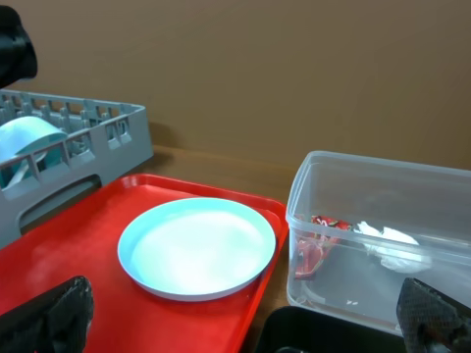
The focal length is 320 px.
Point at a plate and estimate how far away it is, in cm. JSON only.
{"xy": [196, 245], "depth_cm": 39.6}
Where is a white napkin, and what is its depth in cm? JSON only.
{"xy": [406, 263], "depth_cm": 25.6}
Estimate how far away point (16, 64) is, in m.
0.297
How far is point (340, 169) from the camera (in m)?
0.411
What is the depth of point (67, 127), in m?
0.688
